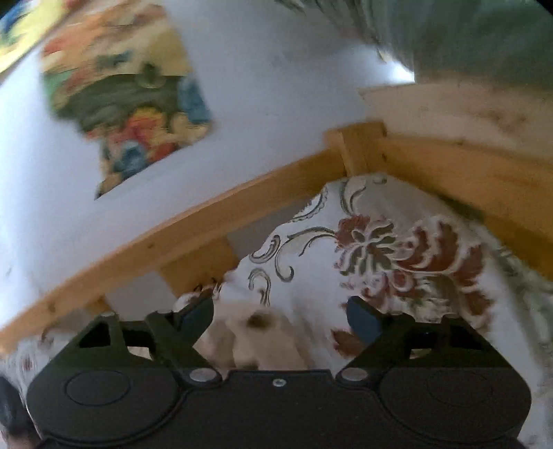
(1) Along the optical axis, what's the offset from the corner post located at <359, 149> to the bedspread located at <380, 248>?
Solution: -116mm
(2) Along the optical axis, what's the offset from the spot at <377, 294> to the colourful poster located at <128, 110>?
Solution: 129mm
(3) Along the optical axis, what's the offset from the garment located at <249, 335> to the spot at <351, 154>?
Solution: 132mm
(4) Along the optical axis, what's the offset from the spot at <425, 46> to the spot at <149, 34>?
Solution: 152mm
